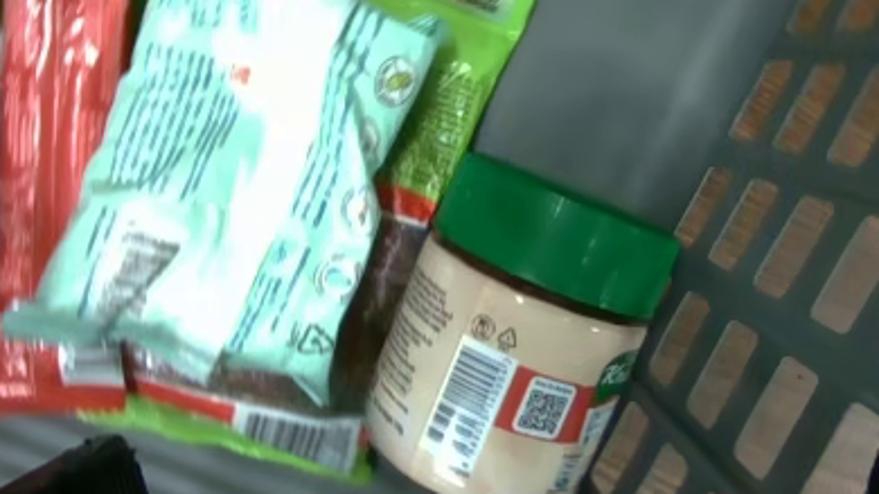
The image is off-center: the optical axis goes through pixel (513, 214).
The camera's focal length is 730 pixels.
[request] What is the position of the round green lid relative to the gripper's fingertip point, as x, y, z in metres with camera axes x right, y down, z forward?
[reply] (0.007, -0.030, 0.079)
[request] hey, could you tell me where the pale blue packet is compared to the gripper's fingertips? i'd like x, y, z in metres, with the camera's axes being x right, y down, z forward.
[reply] (-0.076, -0.020, 0.088)
